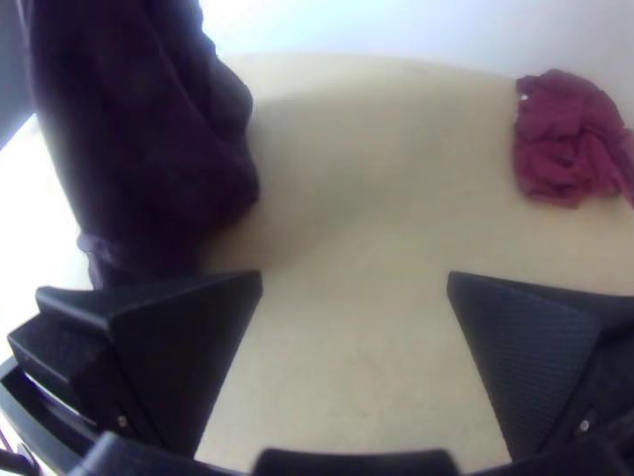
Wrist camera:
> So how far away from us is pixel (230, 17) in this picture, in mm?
532mm
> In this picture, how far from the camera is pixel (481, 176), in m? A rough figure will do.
0.26m
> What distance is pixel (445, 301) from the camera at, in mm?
202mm
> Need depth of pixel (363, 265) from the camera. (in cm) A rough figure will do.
23cm
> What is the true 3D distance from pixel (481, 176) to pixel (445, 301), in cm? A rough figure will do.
14cm
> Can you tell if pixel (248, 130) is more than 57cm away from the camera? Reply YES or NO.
NO
